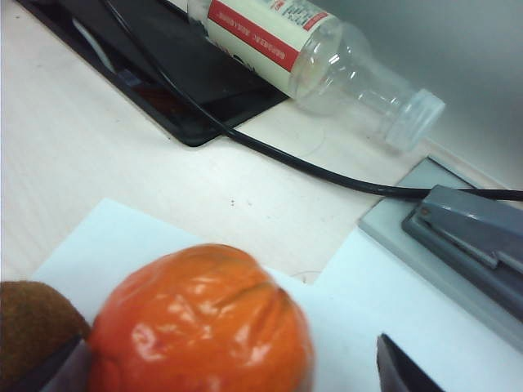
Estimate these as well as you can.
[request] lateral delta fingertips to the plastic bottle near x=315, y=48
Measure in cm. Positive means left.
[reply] -3.7
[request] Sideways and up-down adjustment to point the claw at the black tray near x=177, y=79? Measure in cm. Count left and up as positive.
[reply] 6.0, 1.1
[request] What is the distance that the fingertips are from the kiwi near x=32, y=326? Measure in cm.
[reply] 7.1
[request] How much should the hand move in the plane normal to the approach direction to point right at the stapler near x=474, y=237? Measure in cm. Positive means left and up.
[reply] -11.8, -4.1
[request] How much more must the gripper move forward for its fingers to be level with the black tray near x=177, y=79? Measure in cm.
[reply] 21.3
